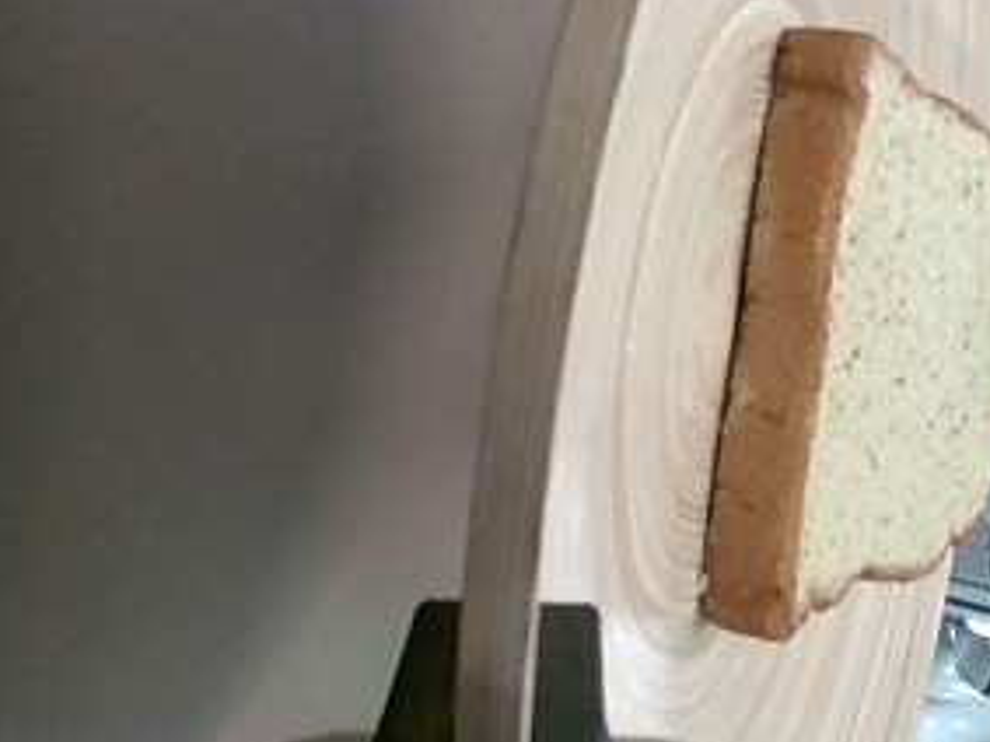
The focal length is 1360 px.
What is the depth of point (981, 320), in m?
0.282
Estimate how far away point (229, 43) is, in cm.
33.8
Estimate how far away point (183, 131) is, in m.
0.326
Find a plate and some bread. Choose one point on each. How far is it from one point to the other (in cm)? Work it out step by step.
Plate: pixel (617, 89), depth: about 13.0 cm
Bread: pixel (893, 330), depth: about 24.7 cm
Difference in the image plane: about 6.4 cm
Depth difference = 24.7 - 13.0 = 11.7 cm
Distance = sqrt(difference in the image plane^2 + depth difference^2) = sqrt(6.4^2 + 11.7^2) = 13.3 cm
